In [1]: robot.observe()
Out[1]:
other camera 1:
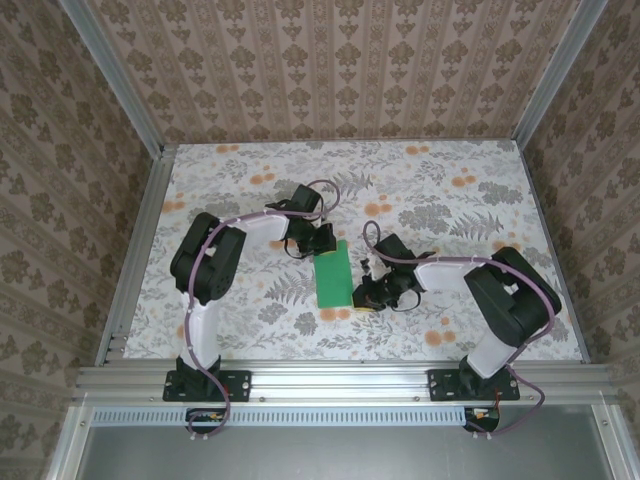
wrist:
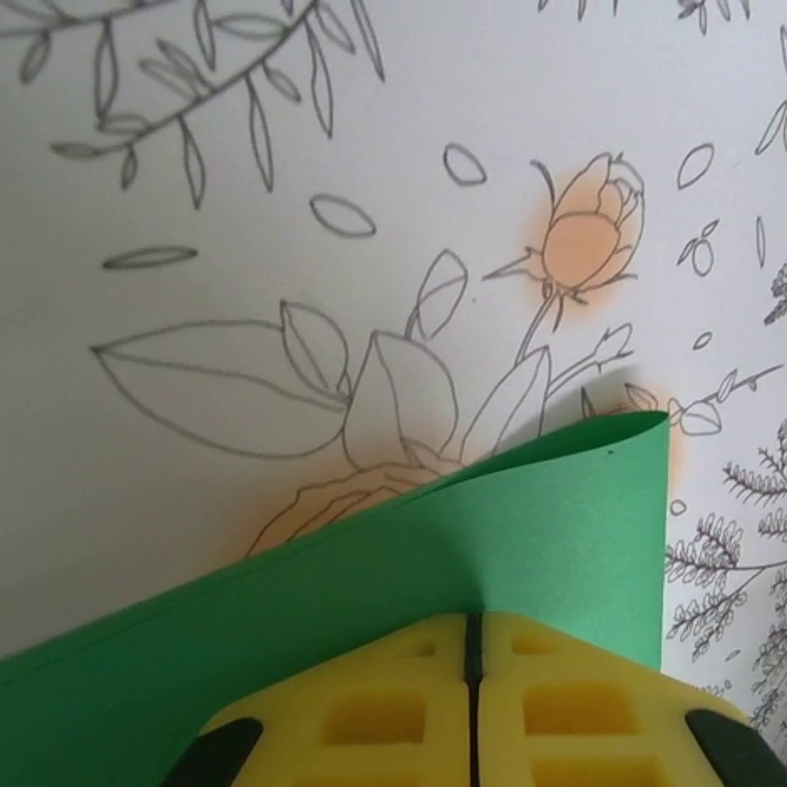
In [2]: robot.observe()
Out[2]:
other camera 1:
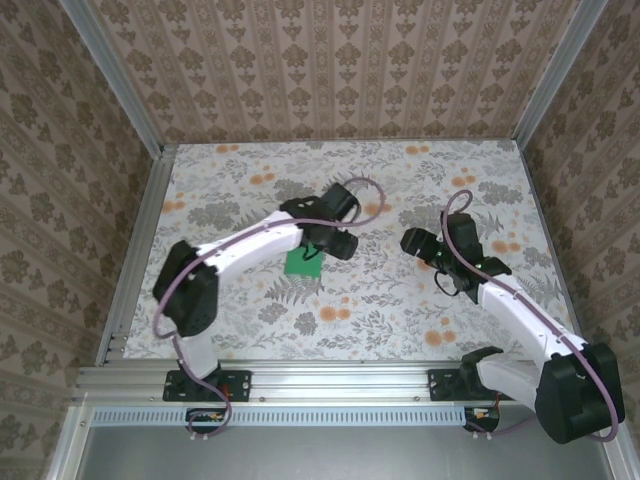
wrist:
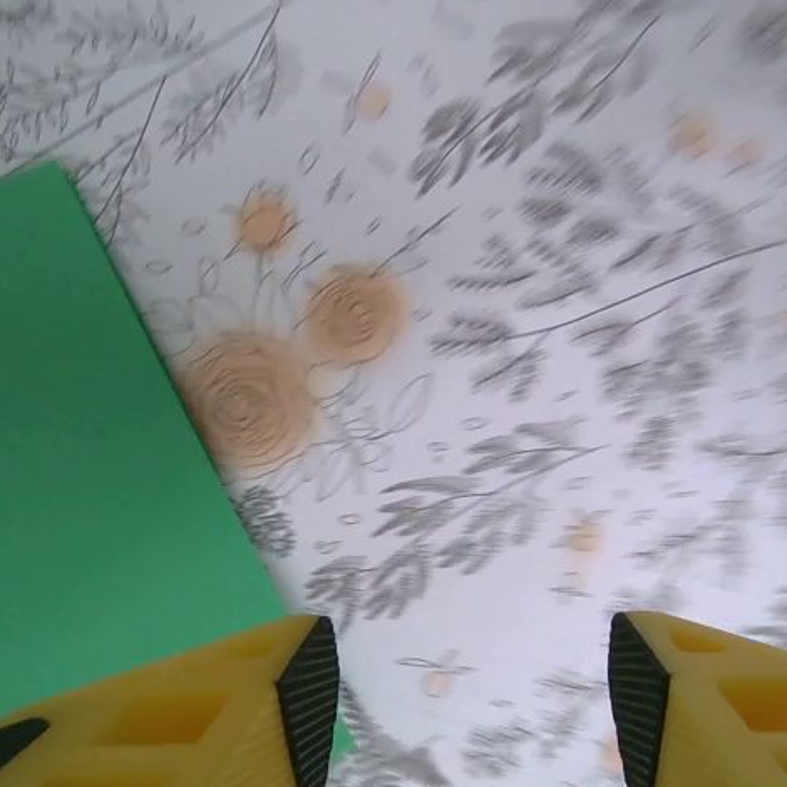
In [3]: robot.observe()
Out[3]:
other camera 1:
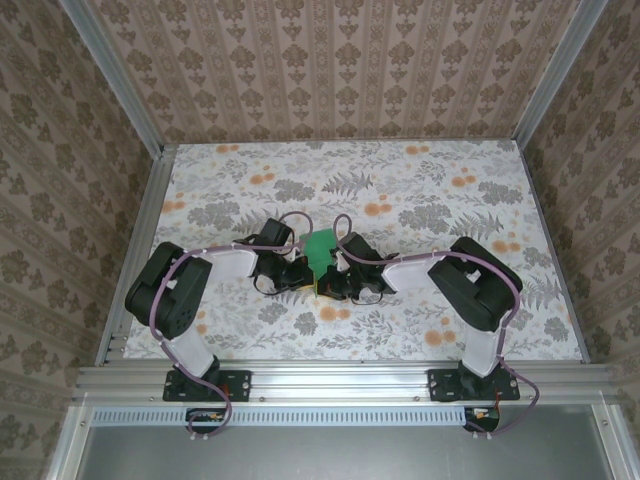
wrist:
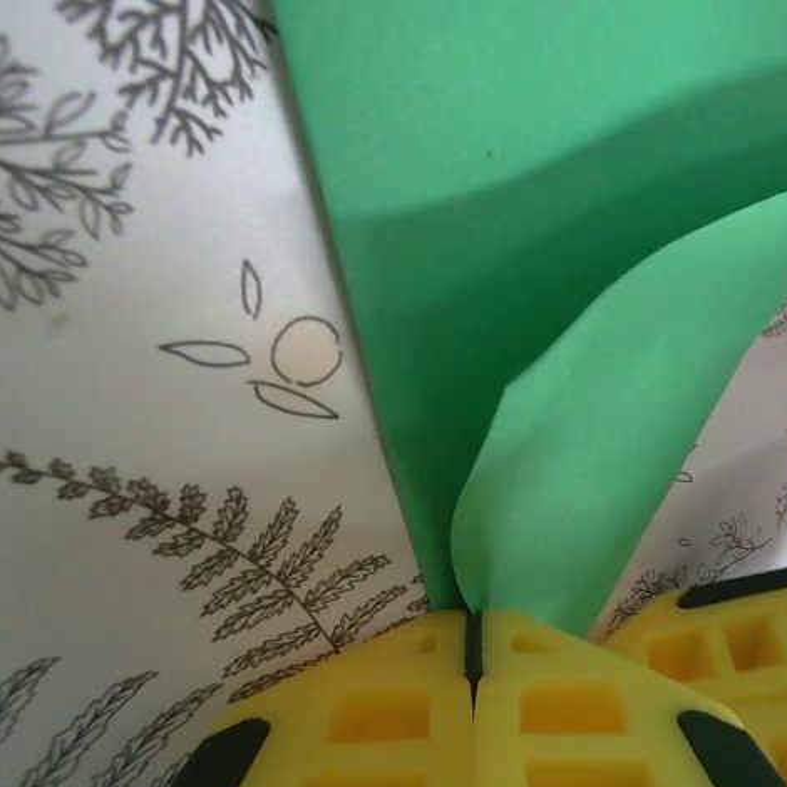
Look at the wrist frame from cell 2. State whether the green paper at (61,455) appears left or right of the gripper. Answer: left
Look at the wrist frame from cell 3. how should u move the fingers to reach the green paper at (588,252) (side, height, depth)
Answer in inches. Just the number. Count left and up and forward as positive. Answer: (-0.6, +2.1, +0.5)
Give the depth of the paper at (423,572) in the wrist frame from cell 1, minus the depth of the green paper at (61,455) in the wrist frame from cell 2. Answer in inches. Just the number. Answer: -4.1
